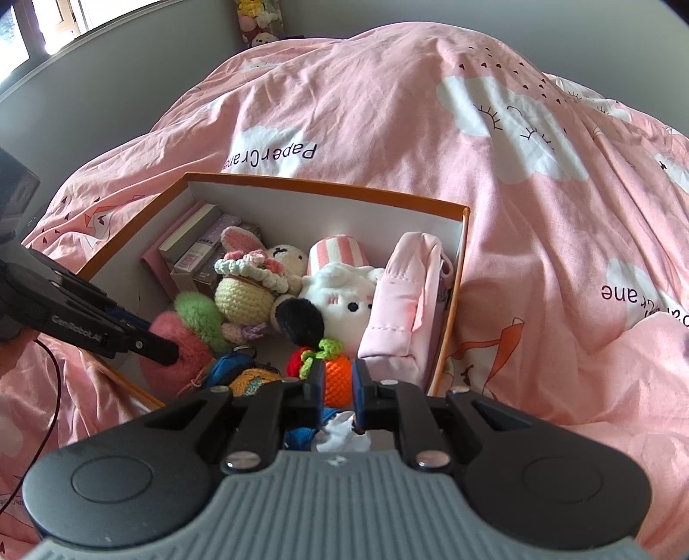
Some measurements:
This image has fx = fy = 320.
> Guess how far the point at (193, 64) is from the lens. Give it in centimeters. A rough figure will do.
It's 131cm away.
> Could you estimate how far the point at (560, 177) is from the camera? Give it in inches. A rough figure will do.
12in, roughly.
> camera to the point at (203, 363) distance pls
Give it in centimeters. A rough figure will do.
I'd say 22cm.
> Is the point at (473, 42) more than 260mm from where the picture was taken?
Yes.
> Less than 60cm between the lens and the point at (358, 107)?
Yes.
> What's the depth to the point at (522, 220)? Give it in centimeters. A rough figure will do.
About 30cm.
